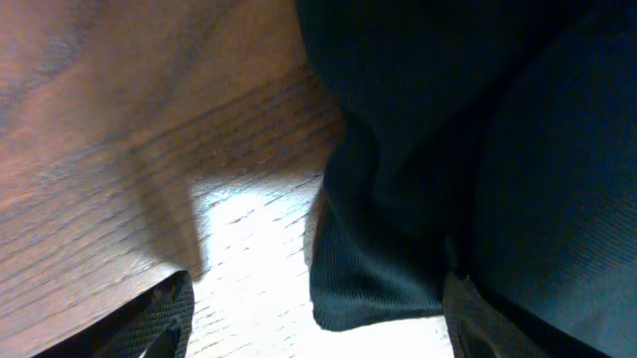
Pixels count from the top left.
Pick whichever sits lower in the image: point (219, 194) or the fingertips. The fingertips.
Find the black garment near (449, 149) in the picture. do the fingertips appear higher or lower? Lower.
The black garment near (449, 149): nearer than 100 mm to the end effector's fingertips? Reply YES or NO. YES.
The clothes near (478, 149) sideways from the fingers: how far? Right by 4.5 cm.
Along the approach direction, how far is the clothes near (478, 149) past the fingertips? 1.2 cm.
